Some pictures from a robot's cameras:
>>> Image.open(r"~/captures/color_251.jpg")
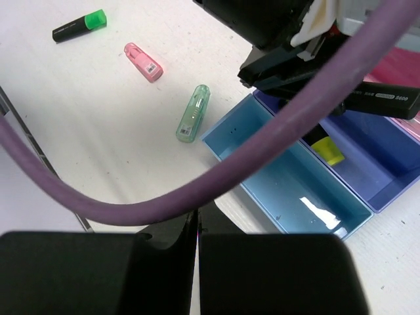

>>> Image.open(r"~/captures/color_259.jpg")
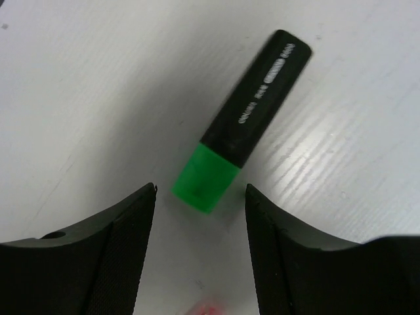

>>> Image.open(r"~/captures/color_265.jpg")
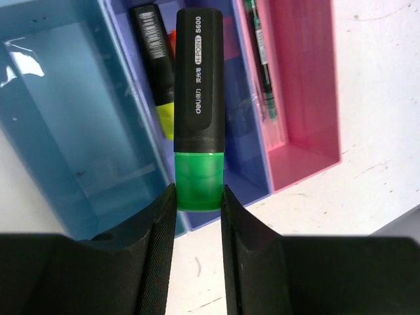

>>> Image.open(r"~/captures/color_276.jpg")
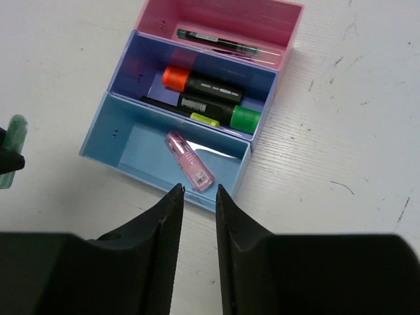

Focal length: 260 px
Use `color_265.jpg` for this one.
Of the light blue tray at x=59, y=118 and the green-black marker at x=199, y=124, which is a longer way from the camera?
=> The light blue tray.
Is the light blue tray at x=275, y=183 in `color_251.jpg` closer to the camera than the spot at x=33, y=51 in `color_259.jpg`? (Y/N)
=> N.
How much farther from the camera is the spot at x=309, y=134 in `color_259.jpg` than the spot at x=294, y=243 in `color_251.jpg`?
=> 11.0 centimeters.
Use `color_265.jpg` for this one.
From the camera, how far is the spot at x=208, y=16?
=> 12.1 centimeters.
